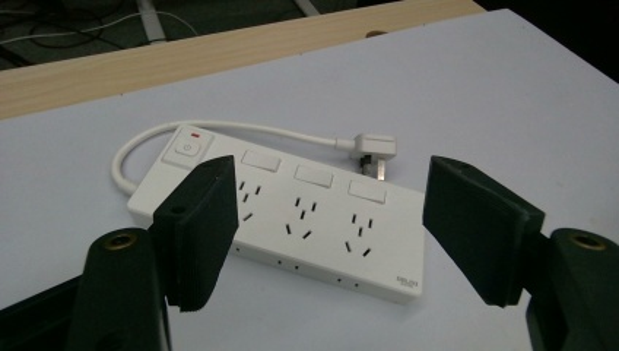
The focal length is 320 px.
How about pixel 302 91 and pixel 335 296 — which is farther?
pixel 302 91

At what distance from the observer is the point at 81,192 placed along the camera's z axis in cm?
24.8

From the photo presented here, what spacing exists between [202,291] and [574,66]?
1.900ft

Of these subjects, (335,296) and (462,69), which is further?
(462,69)

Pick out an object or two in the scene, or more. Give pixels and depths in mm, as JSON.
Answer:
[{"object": "switch", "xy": [186, 149], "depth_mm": 250}]

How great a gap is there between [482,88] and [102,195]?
1.378 feet

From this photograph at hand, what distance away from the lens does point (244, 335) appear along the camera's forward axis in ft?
0.68

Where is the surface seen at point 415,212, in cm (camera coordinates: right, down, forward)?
(8.2, 2.9, 24.7)

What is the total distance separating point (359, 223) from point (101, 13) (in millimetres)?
1726

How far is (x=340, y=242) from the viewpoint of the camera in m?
0.23

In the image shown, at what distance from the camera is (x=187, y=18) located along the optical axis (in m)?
1.50

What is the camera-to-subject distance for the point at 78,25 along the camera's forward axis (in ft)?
4.49

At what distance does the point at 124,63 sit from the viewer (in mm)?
365

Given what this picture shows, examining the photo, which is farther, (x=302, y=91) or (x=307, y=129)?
(x=302, y=91)

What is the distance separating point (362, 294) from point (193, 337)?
4.67 inches

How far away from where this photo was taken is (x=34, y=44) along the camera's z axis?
49.94 inches

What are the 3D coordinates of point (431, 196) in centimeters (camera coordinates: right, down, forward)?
(4.1, 0.7, 10.6)

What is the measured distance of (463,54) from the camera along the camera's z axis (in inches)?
16.70
